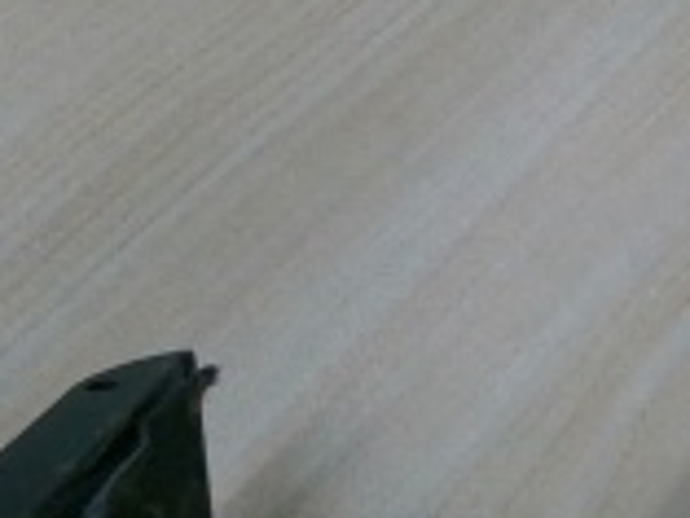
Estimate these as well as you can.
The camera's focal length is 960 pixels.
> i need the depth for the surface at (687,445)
The distance from the camera to the surface at (687,445) is 0.11 m.
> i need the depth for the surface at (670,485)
The distance from the camera to the surface at (670,485) is 0.11 m.
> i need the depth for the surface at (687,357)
The distance from the camera to the surface at (687,357) is 0.12 m.
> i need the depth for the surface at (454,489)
The distance from the camera to the surface at (454,489) is 0.11 m.
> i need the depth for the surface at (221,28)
The distance from the camera to the surface at (221,28) is 0.15 m.
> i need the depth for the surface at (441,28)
The distance from the camera to the surface at (441,28) is 0.14 m.
